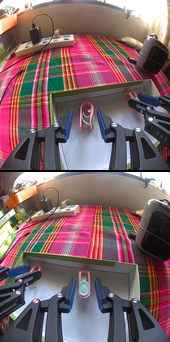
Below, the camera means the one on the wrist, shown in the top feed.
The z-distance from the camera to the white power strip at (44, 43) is 24.2 cm.
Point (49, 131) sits 6.3 cm from the camera.
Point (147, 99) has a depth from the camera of 12.7 cm.
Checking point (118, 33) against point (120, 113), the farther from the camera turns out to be point (118, 33).
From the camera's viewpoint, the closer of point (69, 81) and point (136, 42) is point (69, 81).
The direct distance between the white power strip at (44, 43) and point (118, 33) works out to 46.6 cm.
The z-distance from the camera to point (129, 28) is 39.4 cm.
